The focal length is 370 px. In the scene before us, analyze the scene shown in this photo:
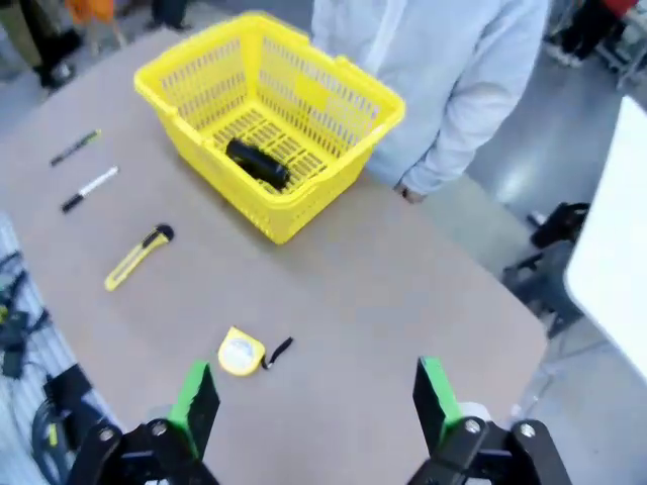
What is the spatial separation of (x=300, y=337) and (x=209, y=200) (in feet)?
0.91

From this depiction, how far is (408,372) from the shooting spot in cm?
51.9

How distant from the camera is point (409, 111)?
26.66 inches

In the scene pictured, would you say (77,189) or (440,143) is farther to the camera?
(440,143)

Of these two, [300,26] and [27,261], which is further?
[300,26]

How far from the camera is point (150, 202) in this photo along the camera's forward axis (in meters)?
0.59

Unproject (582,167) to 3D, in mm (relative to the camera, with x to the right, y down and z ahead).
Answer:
(1856, -601, 2123)

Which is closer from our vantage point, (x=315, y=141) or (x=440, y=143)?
(x=315, y=141)

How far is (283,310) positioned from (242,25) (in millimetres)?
488

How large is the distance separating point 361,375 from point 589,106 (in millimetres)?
3391

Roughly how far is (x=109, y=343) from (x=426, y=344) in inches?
19.23

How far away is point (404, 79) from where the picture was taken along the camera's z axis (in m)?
0.63

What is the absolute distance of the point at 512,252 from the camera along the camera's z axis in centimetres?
176.0

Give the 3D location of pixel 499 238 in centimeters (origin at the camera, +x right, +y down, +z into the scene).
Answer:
(92.7, -6.4, 178.2)

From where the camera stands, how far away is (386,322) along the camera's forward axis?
54.9 centimetres

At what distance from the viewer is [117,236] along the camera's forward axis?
0.56 m

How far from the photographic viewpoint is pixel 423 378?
0.404 ft
